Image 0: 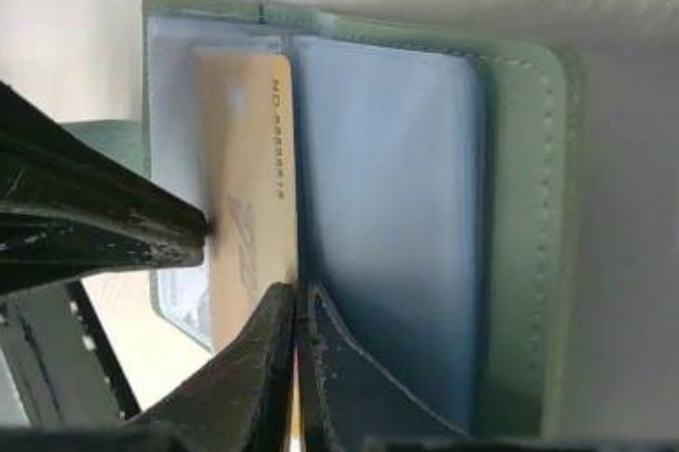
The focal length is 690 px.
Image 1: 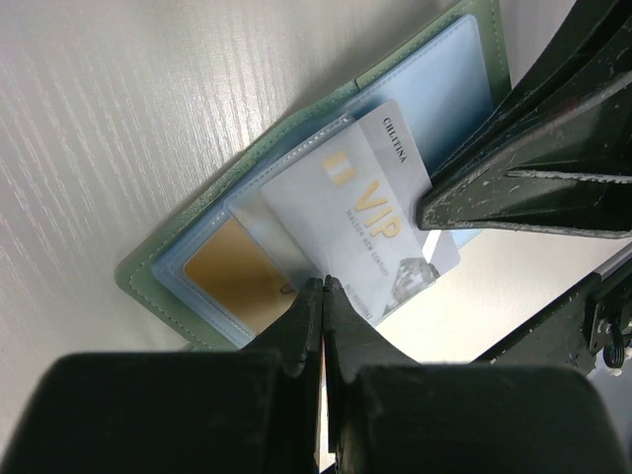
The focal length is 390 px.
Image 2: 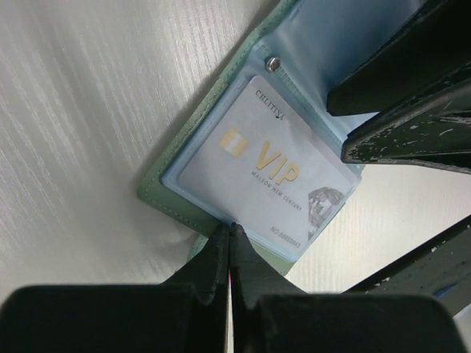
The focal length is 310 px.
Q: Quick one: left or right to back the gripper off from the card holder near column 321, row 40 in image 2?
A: left
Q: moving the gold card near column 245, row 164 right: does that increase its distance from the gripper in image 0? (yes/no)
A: no
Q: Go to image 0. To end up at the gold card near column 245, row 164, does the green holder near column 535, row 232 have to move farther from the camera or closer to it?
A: farther
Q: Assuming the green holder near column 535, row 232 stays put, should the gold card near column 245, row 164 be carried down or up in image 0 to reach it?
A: down
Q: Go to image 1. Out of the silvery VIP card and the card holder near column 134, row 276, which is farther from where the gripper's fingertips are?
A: card holder
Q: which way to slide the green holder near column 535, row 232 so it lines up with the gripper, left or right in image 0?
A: left
